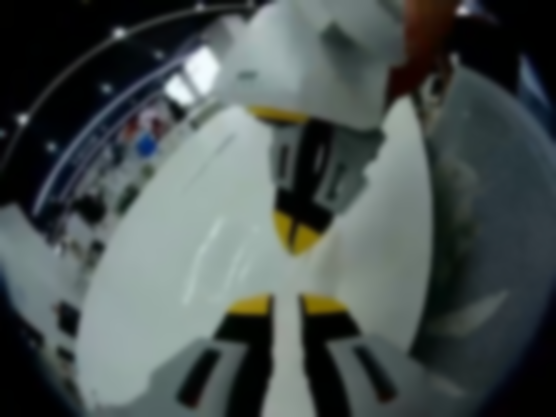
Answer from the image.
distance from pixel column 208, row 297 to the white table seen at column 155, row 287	16.6 centimeters
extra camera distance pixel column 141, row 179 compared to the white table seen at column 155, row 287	273.4 centimeters
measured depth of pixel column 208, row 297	22.9 centimeters
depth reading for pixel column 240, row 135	59.0 centimeters
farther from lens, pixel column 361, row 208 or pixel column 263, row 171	pixel column 263, row 171
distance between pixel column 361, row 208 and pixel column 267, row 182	18.3 centimeters
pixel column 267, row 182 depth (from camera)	34.3 centimeters
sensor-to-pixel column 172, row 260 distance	31.6 centimeters
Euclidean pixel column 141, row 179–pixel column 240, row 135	377.2 centimeters
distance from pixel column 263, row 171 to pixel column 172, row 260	26.5 centimeters
